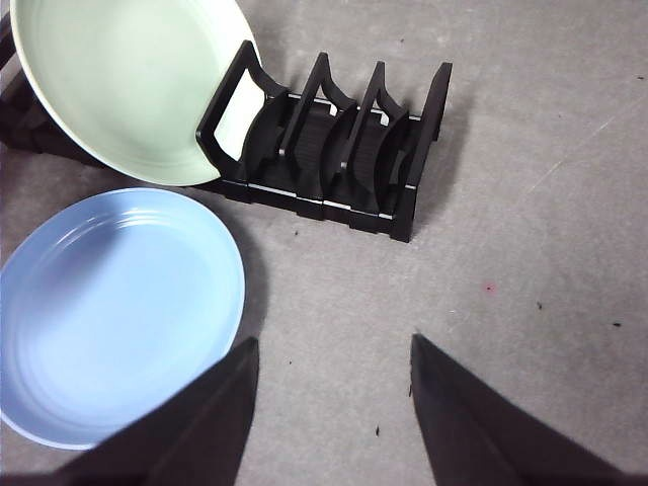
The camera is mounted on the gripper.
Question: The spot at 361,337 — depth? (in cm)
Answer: Close to 33.8 cm.

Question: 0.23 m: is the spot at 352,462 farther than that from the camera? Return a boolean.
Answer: true

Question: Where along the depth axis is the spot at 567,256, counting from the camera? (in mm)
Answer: Estimated at 352 mm.

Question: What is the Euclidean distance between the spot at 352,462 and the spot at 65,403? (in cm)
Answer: About 20.6 cm apart.

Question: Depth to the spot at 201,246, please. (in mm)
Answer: The spot at 201,246 sits about 374 mm away.

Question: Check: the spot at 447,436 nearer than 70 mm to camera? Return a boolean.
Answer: false

